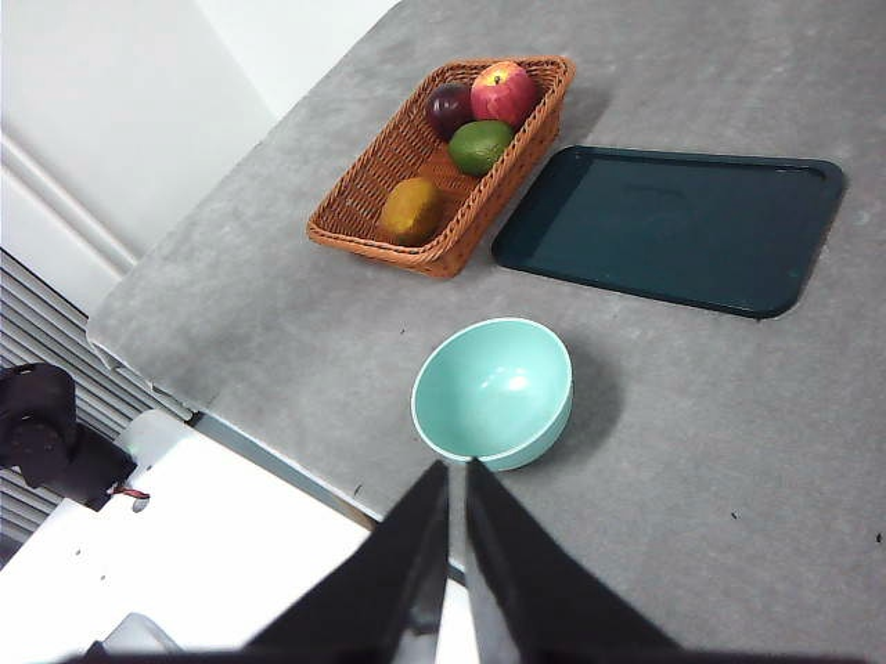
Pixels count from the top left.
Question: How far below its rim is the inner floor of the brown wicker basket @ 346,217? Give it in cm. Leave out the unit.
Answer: 5

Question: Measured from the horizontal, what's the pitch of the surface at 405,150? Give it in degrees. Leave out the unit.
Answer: 74

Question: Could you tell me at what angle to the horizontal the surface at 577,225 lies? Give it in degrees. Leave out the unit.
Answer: 0

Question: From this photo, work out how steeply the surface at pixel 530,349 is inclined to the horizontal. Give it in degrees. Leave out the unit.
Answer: 63

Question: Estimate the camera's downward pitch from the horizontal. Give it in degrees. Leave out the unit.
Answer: 45

